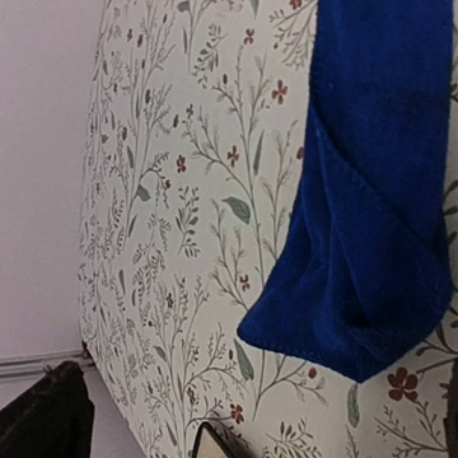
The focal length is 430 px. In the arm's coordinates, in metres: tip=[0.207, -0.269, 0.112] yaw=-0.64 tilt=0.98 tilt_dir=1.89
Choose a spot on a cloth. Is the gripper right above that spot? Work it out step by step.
Cloth: pixel (359, 288)
Where the gripper would land: (439, 317)
Gap right in the picture ≈ -0.041 m
Gap up in the picture ≈ 0.005 m
Picture right, in the arm's axes = (cos(yaw), sin(yaw)) = (cos(-0.64), sin(-0.64)) = (0.802, -0.597)
Picture up, in the arm's axes = (-sin(yaw), cos(yaw)) = (0.597, 0.802)
Move = gap right × picture right + gap up × picture up = -0.041 × (0.802, -0.597) + 0.005 × (0.597, 0.802) = (-0.030, 0.028) m
Target = tip + move = (0.207, -0.269) + (-0.030, 0.028) = (0.177, -0.241) m
Length of the move = √((-0.030)² + 0.028²) = 0.041 m
Lined up (within 0.02 m)? 0.041 ≥ 0.02, so no
